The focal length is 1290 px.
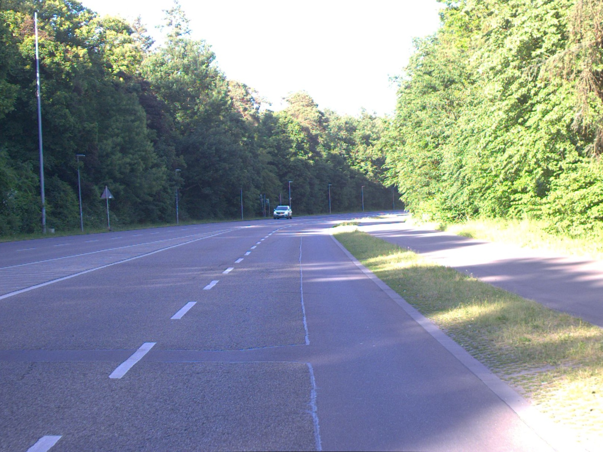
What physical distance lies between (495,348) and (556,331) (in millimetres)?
1690

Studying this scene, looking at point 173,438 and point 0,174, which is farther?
point 0,174

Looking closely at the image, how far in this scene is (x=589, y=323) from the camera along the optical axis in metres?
16.1

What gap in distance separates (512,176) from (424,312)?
96.0ft

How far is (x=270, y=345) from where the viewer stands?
567 inches

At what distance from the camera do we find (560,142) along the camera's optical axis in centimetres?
4387

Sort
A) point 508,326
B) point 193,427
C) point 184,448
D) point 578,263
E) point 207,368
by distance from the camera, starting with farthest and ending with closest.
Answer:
point 578,263
point 508,326
point 207,368
point 193,427
point 184,448

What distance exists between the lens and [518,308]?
1821 cm

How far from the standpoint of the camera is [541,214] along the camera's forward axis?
52517 millimetres

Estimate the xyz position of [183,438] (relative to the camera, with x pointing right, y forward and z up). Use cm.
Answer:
(-79, 863, -141)

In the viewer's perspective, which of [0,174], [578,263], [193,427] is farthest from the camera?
[0,174]

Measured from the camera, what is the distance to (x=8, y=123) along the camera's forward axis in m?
75.6

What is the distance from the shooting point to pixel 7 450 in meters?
8.18

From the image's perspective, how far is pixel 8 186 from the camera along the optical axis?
70445mm

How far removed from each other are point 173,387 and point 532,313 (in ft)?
25.3

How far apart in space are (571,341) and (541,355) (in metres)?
0.97

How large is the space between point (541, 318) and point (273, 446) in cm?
938

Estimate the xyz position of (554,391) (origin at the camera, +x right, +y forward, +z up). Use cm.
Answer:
(214, 1089, -139)

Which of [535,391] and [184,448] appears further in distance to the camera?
[535,391]

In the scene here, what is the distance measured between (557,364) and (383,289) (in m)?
11.5

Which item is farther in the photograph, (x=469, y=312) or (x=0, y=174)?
(x=0, y=174)

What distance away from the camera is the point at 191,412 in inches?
381

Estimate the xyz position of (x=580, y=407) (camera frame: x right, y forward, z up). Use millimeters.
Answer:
(2151, 9960, -1391)
